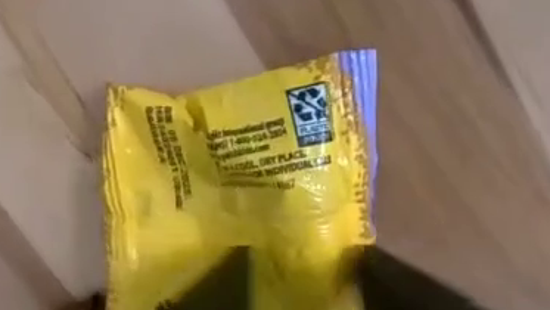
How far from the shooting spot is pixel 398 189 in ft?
0.37

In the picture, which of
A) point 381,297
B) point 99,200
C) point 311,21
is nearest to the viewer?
point 381,297

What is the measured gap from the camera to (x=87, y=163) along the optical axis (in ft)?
0.42

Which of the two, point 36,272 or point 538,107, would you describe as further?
point 36,272

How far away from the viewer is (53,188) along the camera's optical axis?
0.13 meters

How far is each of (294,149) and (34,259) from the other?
9.5 centimetres

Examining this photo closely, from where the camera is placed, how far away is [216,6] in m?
0.11

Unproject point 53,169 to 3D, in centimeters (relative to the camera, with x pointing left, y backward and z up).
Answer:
(6.1, -13.0, -0.4)

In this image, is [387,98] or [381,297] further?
[387,98]

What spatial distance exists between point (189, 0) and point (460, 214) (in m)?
0.08

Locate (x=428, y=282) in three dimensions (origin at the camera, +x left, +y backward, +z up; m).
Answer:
(-0.027, -0.083, -0.022)

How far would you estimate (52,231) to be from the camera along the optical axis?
5.37 inches

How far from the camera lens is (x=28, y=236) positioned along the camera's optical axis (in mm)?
139

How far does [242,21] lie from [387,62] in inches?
1.30

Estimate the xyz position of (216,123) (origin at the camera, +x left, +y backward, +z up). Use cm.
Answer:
(1.2, -10.0, 0.6)

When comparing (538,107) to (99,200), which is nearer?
(538,107)

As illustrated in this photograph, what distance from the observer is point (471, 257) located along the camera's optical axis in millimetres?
115

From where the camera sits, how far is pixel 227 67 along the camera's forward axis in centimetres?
11.2

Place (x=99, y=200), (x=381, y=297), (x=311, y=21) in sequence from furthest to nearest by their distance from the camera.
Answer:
(x=99, y=200)
(x=311, y=21)
(x=381, y=297)

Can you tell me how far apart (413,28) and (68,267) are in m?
0.12

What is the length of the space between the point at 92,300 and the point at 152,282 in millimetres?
46

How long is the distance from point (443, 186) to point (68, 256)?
10.6 cm

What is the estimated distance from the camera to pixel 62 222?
0.442 ft
